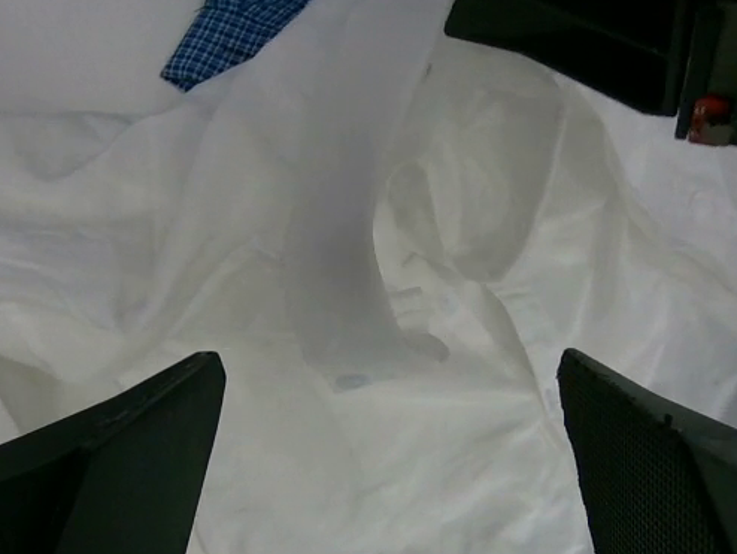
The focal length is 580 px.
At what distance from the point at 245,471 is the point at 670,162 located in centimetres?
40.3

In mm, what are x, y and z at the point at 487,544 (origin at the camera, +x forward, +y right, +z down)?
(331, 69, 155)

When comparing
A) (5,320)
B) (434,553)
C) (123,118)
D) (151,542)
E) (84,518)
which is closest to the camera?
(84,518)

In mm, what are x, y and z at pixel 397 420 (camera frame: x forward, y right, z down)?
(331, 17, 82)

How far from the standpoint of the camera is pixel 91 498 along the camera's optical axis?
87 mm

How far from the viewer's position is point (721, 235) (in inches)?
18.68

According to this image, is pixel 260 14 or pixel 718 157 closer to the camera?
pixel 260 14

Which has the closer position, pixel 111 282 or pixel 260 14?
pixel 111 282

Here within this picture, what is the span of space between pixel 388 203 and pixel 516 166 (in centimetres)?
10.2

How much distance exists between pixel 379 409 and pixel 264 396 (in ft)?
0.216

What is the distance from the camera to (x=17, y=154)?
0.246 m

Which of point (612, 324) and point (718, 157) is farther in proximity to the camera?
point (718, 157)

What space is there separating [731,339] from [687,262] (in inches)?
2.68

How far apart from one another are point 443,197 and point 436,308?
2.87 inches

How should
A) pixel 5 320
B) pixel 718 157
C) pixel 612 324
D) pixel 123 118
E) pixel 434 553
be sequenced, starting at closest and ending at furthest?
pixel 5 320, pixel 123 118, pixel 434 553, pixel 612 324, pixel 718 157

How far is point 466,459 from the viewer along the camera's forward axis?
1.115 ft

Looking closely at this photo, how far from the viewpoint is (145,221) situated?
0.898 ft

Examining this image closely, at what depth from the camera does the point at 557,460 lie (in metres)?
0.363

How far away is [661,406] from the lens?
0.102m

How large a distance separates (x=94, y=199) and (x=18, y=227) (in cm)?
3.3

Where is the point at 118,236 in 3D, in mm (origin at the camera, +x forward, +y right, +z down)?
(265, -113, -18)

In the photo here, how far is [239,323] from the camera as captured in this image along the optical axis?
1.019 ft

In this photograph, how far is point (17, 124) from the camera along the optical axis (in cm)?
25.2
